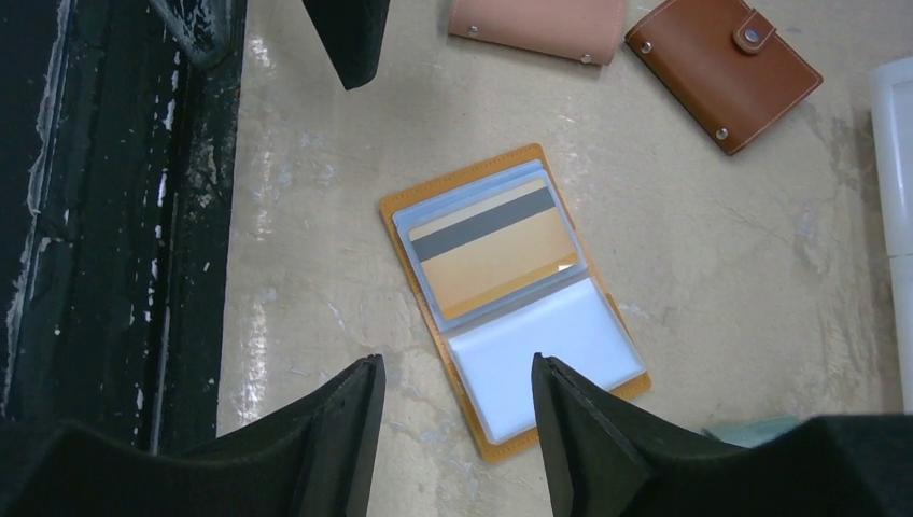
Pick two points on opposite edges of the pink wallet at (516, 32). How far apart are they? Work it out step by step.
True span ≈ 10.8 cm
Endpoints: (448, 32), (622, 32)
Apparent span = 622 − 448 = 174 px
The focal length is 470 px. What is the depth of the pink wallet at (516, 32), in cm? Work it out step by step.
Distance = focal length × true span / apparent span = 470 × 10.8 / 174 = 29.2 cm
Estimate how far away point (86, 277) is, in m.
0.249
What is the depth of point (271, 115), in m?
0.279
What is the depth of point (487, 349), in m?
0.256
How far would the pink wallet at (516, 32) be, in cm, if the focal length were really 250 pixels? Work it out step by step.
Distance = focal length × true span / apparent span = 250 × 10.8 / 174 = 15.5 cm
